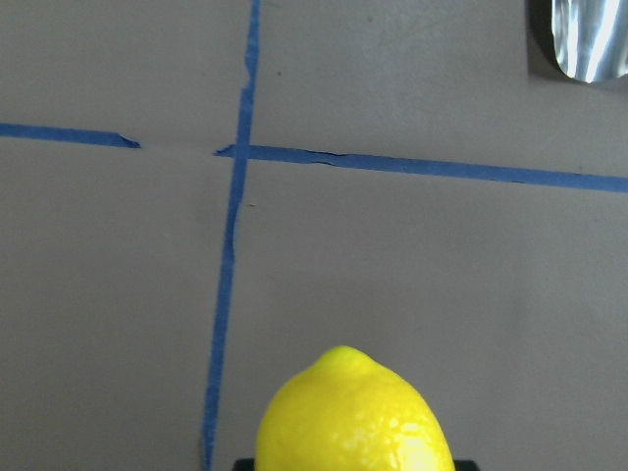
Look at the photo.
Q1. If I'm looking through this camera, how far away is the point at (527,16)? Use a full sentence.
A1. From where the picture was taken, the point at (527,16) is about 0.315 metres away.

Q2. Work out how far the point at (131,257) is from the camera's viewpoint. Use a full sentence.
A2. The camera is separated from the point at (131,257) by 0.322 metres.

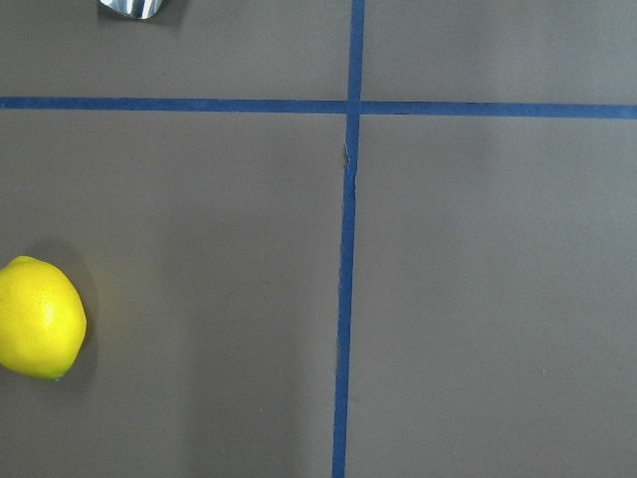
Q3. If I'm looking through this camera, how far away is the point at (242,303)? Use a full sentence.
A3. From where the picture was taken, the point at (242,303) is about 0.362 metres away.

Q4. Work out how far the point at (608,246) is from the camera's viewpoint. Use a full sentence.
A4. The camera is separated from the point at (608,246) by 0.341 metres.

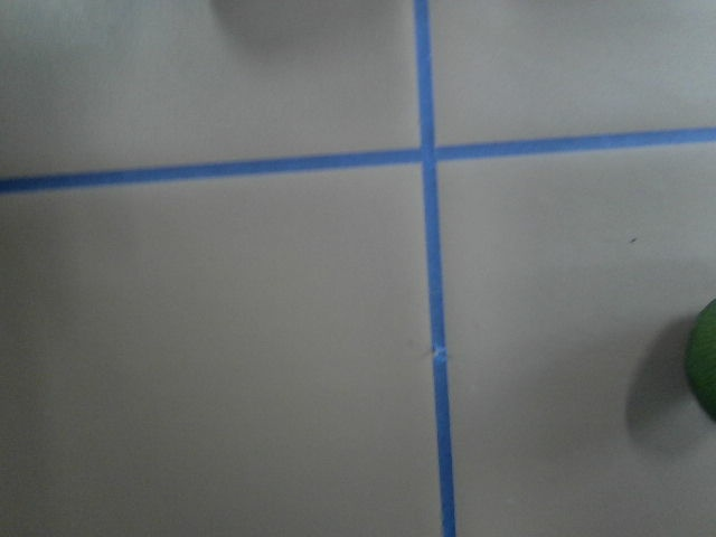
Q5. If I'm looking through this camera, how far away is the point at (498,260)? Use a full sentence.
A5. From where the picture was taken, the point at (498,260) is about 0.354 metres away.

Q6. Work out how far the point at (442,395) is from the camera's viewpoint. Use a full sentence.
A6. The camera is separated from the point at (442,395) by 0.362 metres.

